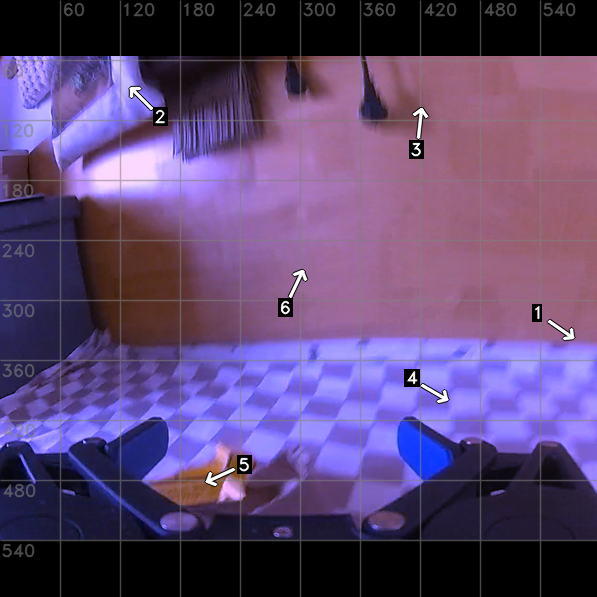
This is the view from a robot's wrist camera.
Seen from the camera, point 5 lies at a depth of 9.0in.
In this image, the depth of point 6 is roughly 18.4in.
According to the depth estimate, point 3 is 14.1in from the camera.
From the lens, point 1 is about 13.6in away.
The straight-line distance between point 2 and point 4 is 21.2in.
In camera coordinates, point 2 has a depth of 14.4in.
